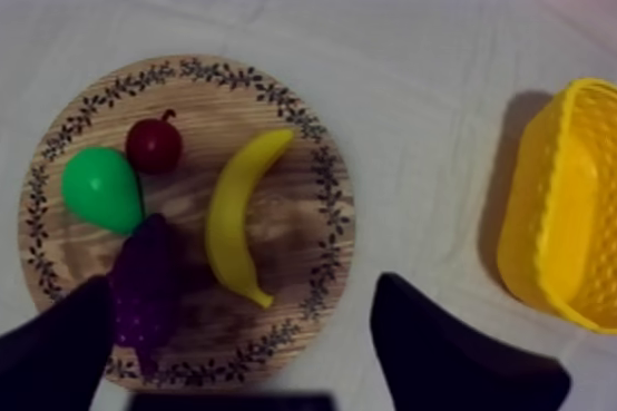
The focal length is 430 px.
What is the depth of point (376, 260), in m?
0.372
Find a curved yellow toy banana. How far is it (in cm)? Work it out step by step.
Pixel: (236, 223)
Edges: (235, 292), (254, 137)
Apparent span = √((254 - 235)² + (292 - 137)²) = 156 px
Physical span ≈ 12.5 cm
Distance = focal length · physical span / apparent span = 430 · 12.5 / 156 = 34.5 cm
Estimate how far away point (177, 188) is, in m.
0.373
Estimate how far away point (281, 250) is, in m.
0.367
